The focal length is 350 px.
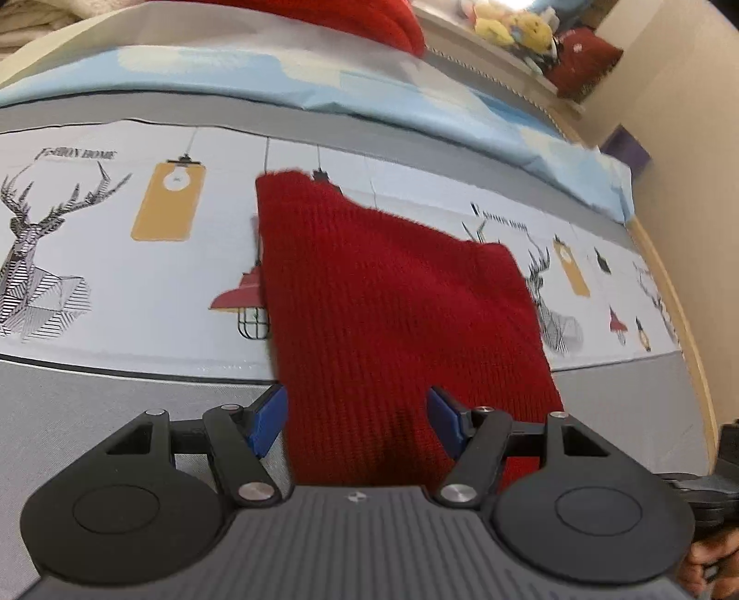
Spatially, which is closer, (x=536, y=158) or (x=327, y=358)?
(x=327, y=358)

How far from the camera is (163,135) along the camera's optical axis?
338 mm

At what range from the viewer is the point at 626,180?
780mm

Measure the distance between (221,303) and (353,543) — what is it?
25.7 cm

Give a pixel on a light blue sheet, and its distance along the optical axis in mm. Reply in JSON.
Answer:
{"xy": [323, 78], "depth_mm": 508}

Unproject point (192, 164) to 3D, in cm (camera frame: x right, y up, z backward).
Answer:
(-19.1, 16.3, -33.3)

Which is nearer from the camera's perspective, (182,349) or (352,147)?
(182,349)

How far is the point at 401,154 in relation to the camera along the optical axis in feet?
1.62

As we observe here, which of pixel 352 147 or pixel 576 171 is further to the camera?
pixel 576 171

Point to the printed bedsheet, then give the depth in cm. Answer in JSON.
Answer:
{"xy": [115, 276], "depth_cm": 24.3}

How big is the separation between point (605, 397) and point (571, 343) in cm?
10.7

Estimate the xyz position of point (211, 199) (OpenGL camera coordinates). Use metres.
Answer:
(-0.154, 0.112, -0.320)

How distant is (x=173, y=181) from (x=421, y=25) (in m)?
1.06

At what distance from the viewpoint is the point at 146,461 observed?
0.202ft

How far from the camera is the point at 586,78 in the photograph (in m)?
0.95

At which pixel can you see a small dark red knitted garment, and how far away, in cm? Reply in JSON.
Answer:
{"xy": [393, 295], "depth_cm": 23.1}

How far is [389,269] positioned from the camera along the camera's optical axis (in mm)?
241

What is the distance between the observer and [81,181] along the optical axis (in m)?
0.27

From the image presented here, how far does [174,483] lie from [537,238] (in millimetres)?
604

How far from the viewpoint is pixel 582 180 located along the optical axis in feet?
2.44
